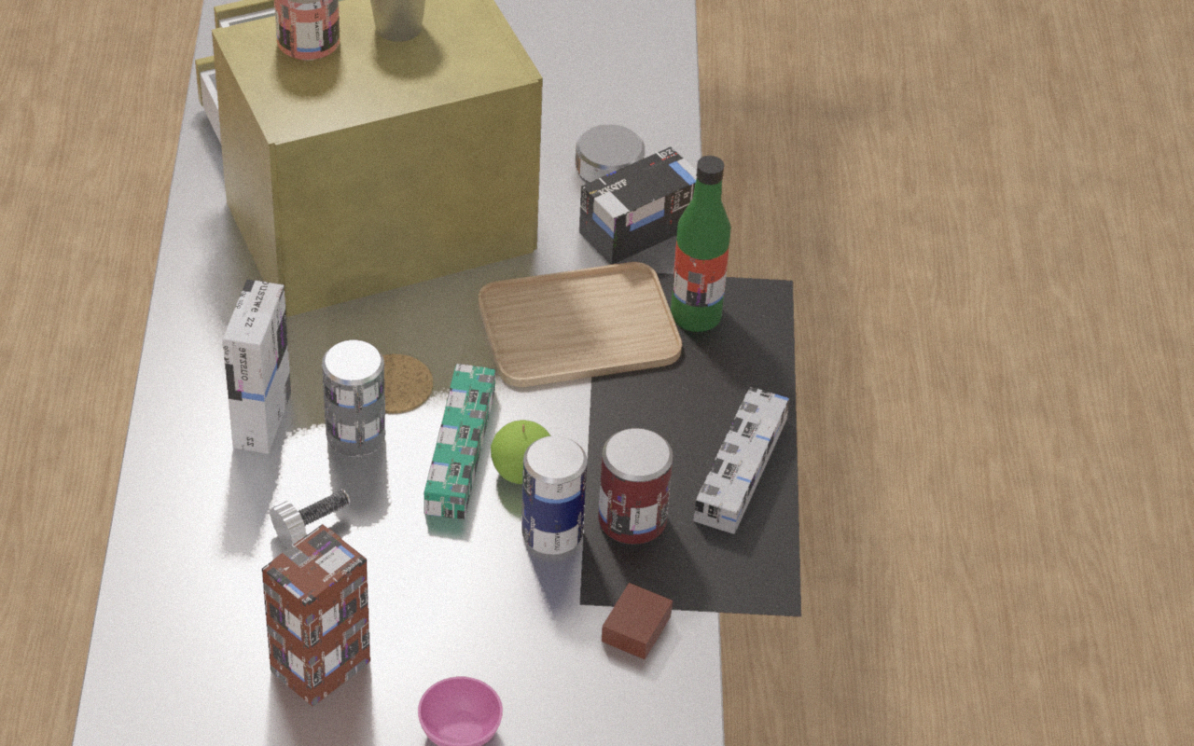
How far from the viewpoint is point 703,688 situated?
2580 mm

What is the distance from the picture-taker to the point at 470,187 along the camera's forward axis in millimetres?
2897

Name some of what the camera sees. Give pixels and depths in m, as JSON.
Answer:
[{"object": "can", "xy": [354, 398], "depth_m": 2.705}, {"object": "block", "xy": [636, 621], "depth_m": 2.602}]

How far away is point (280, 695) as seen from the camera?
100.49 inches

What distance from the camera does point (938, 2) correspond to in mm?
4502

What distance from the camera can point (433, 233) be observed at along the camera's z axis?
2.924 meters

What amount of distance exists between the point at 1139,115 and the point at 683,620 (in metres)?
1.991

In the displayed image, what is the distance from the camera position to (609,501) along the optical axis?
267.0cm

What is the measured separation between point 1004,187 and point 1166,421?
0.547m

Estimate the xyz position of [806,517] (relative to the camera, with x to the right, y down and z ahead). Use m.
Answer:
(0.302, 0.208, 3.656)

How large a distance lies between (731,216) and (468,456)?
1.442 m

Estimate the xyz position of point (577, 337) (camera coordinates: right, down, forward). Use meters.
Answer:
(-0.022, -0.041, 2.914)

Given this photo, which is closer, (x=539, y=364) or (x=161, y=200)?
(x=539, y=364)

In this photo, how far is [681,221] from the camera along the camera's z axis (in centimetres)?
284.5

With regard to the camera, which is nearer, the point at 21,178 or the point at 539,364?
the point at 539,364

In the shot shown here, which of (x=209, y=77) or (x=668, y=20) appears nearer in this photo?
(x=209, y=77)

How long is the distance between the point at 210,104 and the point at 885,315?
127.4cm

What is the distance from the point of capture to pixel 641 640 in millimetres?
2586
